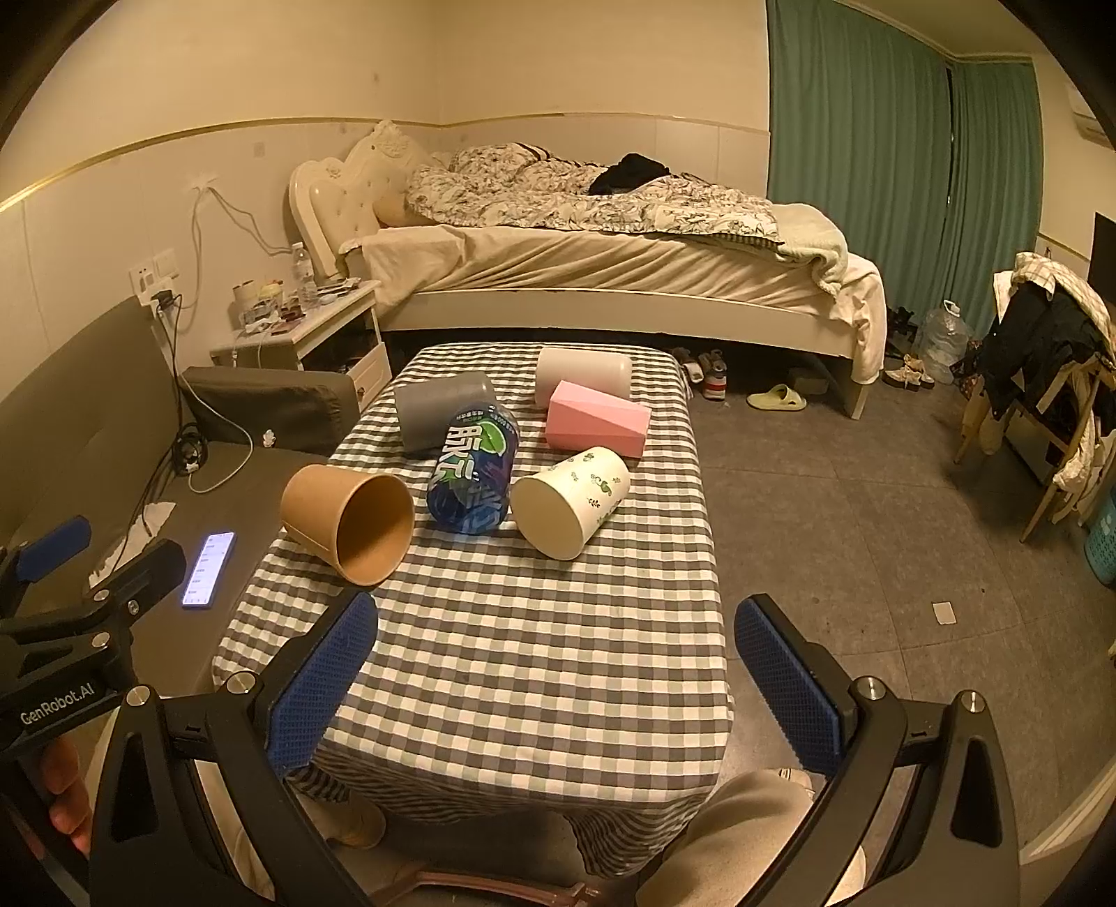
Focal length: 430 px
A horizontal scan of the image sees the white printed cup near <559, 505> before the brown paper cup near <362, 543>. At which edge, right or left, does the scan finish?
Left.

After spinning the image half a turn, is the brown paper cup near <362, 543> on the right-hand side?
Yes.

